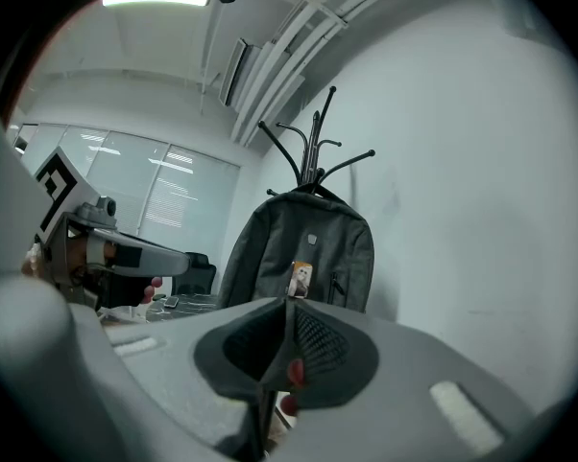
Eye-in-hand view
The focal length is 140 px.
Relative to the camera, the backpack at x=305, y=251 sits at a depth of 32 centimeters.
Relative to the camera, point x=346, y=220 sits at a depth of 33 centimeters.
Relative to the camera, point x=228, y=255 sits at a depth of 192 centimeters.
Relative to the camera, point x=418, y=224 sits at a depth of 35 centimeters.
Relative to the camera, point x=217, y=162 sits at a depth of 198 centimeters.
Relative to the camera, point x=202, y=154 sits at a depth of 185 centimeters.
